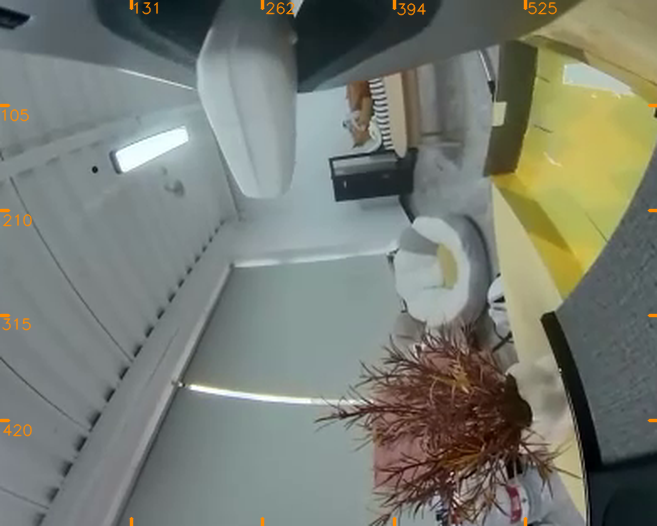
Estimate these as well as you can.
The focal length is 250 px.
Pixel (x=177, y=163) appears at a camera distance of 2.53 m.
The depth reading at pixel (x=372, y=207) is 3.65 m.
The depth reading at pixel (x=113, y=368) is 1.63 m.
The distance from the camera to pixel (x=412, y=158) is 2.80 m.
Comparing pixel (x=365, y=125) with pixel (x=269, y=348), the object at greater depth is pixel (x=365, y=125).
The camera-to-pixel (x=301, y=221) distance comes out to 3.60 m.
